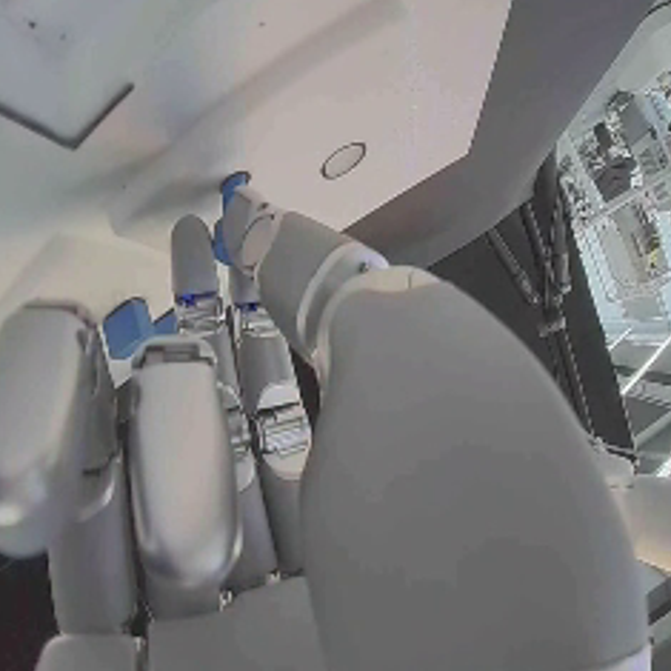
How much distance separates the camera from the spot at pixel column 235, row 129?
0.111 m

The spot at pixel column 458, row 209 vs the spot at pixel column 78, row 229: is the first one farther from the camera?
yes

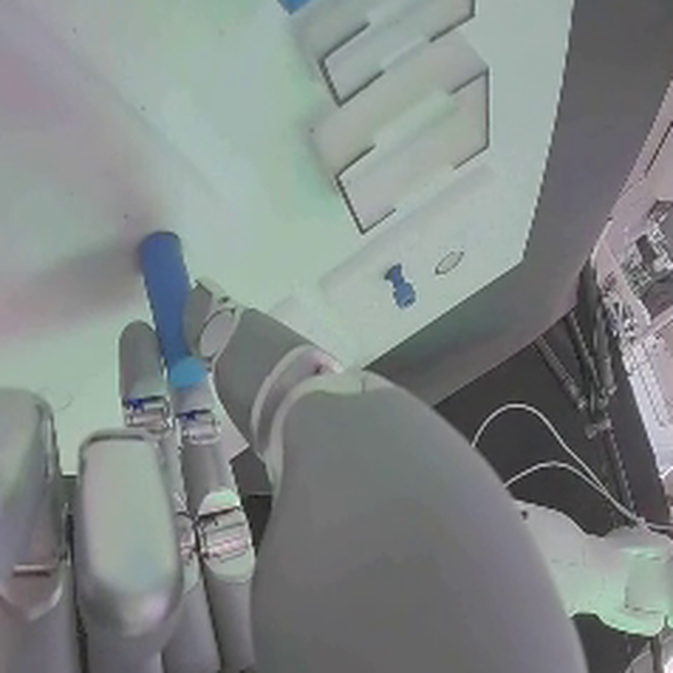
How much distance separates the camera from the spot at pixel column 507, row 97?
0.170 m

The spot at pixel column 247, row 35 vs the spot at pixel column 289, row 315: is the first one farther from the camera?
no

